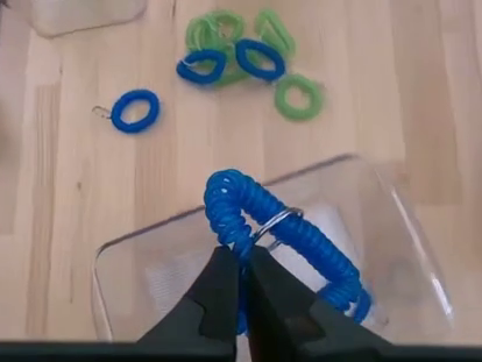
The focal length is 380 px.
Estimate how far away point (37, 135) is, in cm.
44.3
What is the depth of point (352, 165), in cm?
37.9
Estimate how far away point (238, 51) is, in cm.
39.9
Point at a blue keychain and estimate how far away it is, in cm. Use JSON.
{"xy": [247, 45], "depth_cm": 40.3}
